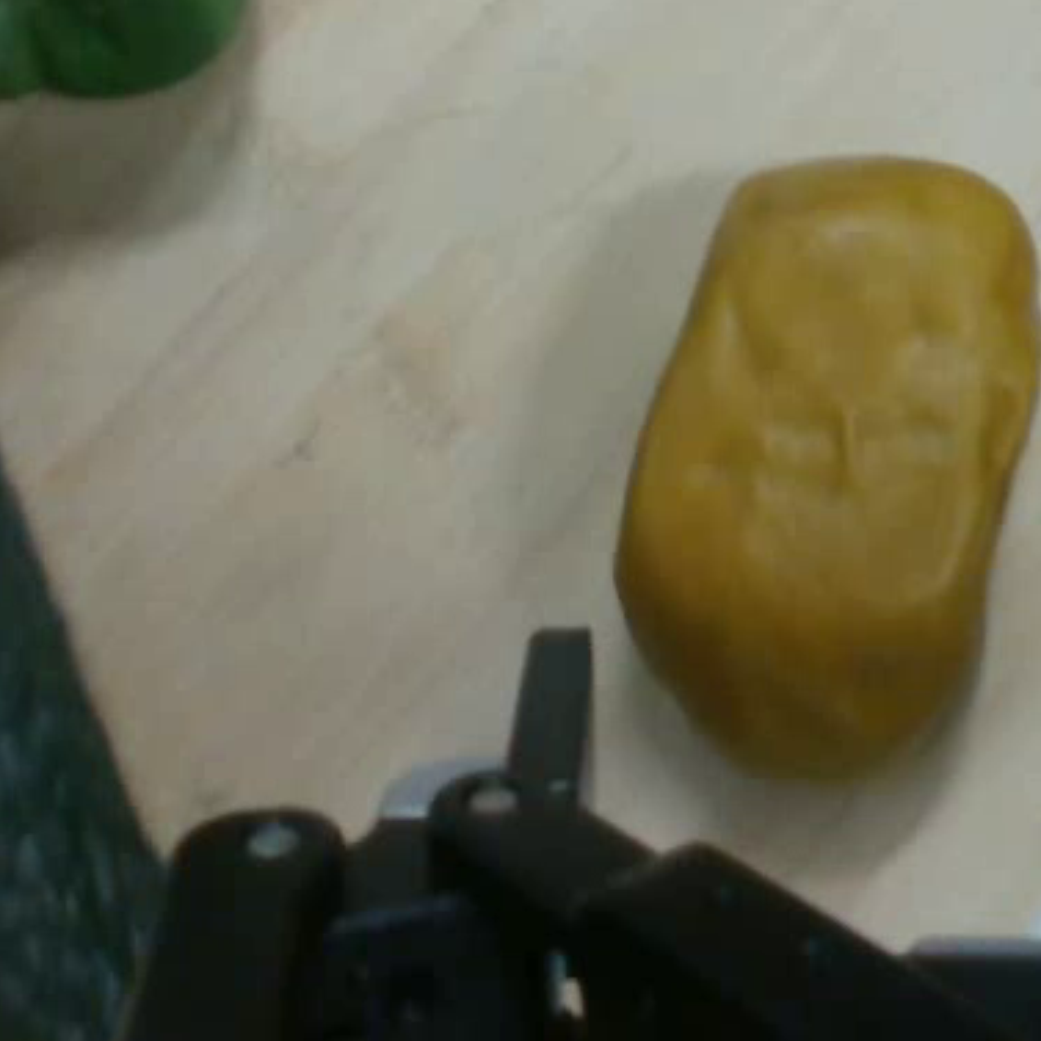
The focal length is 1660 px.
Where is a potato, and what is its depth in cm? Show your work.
Position in the image: (838, 421)
Endpoints: (758, 768), (896, 162)
Span in the image = √((896 - 758)² + (768 - 162)²) = 622 px
True span ≈ 8.9 cm
Distance from the camera = focal length × true span / span in the image = 1660 × 8.9 / 622 = 23.8 cm
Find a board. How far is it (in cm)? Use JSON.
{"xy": [318, 318], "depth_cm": 28.4}
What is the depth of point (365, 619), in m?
0.273
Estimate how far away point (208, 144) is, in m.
0.291
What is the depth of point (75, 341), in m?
0.284
